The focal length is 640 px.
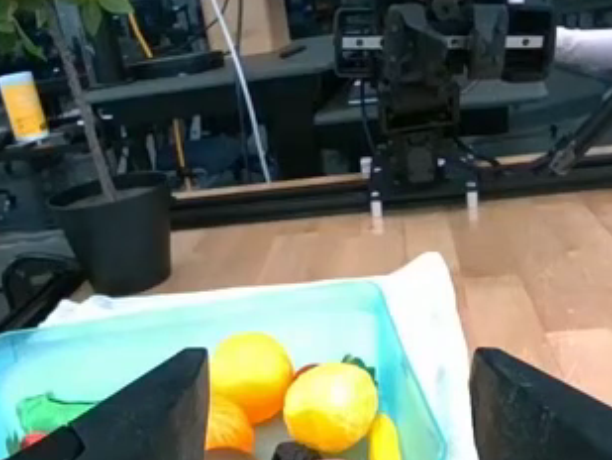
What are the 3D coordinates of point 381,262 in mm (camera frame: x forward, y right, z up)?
(609, 70, -32)

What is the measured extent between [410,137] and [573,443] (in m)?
0.675

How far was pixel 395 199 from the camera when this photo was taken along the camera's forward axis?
0.741 metres

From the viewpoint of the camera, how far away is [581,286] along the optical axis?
1.674 ft

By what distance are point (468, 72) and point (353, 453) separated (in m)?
0.355

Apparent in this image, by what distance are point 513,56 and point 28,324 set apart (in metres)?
0.491

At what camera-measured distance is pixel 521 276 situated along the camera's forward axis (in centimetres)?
54.1

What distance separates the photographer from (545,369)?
1.346 ft

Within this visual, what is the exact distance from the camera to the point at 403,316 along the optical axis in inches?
19.38

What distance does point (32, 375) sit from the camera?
1.315ft

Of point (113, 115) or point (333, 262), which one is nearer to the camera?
point (333, 262)

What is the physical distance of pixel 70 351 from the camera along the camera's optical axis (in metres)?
0.403

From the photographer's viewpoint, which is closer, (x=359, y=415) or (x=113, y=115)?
(x=359, y=415)

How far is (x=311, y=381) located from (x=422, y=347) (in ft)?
0.441

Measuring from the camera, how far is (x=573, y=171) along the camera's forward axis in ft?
2.386

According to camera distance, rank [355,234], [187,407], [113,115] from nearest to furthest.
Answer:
[187,407] → [355,234] → [113,115]

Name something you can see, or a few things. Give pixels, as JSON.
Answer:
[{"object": "tupperware", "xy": [220, 429]}]

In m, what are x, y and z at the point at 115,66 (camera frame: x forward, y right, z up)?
(1.181, -0.350, 0.298)
